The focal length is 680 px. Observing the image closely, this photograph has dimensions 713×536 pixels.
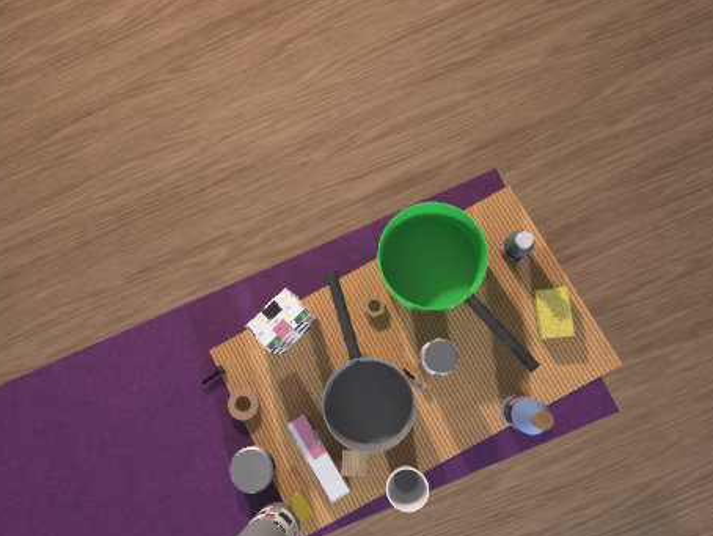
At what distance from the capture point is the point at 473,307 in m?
1.243

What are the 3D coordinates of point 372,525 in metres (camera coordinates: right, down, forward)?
(0.046, 0.755, 2.029)

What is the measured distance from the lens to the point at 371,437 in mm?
1327

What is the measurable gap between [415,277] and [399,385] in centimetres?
21.5

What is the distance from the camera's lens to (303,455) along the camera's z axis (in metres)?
1.296

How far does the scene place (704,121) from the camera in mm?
2154

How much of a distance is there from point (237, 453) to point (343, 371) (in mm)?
255

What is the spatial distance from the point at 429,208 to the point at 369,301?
21.6 centimetres

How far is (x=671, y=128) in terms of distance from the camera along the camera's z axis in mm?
2156

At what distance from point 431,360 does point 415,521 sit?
985mm

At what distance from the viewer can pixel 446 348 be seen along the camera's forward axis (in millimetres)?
1227

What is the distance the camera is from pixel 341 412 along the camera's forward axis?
1336 millimetres

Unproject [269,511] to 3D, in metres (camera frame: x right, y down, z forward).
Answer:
(-0.158, 0.439, 1.235)

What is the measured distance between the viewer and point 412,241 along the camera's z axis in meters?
1.378

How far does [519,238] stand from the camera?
124.8 cm

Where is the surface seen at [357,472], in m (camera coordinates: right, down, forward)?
(0.000, 0.379, 1.279)
